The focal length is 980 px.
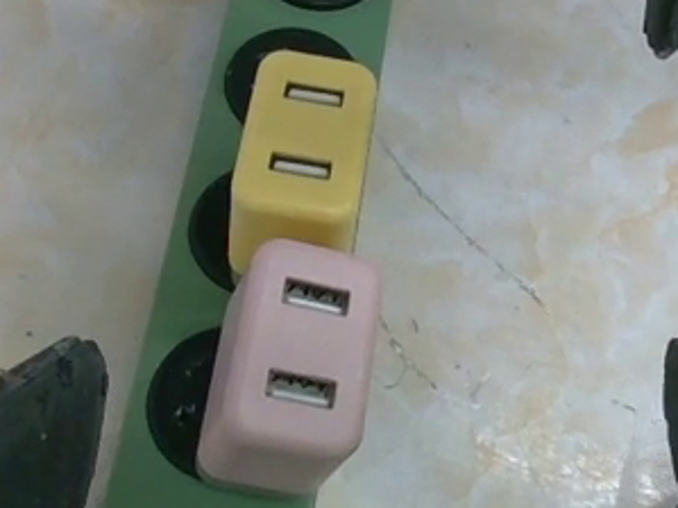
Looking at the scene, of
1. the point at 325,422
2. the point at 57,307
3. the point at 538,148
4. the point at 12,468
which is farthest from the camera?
the point at 538,148

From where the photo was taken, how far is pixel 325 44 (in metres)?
0.269

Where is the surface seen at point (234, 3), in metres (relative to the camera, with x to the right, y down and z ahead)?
(-0.029, -0.071, 0.276)

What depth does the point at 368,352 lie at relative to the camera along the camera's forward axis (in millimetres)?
182

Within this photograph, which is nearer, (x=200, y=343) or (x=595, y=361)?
(x=200, y=343)

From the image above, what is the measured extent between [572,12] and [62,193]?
0.173 metres

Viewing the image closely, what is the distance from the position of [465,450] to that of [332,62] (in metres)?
0.107

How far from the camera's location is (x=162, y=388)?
0.732 feet

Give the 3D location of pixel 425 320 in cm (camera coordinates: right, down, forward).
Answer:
(2.4, 1.8, 26.9)

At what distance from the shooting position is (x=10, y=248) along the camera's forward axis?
269mm

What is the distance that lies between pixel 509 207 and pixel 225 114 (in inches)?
3.43

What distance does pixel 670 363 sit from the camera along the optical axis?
144 mm

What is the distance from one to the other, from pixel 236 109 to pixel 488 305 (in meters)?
0.087

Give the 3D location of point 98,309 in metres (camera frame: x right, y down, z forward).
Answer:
(-0.063, 0.015, 0.263)

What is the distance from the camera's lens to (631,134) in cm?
30.1

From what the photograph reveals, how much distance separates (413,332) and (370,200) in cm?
4.2

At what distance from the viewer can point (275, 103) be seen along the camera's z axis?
0.673 feet

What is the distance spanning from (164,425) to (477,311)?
95 mm

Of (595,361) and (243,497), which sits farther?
(595,361)

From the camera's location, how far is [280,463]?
178 mm

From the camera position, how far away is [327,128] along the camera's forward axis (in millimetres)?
203

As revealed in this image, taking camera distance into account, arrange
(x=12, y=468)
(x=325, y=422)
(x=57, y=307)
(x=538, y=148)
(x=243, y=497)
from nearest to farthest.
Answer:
(x=12, y=468), (x=325, y=422), (x=243, y=497), (x=57, y=307), (x=538, y=148)

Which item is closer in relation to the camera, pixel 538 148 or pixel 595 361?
pixel 595 361
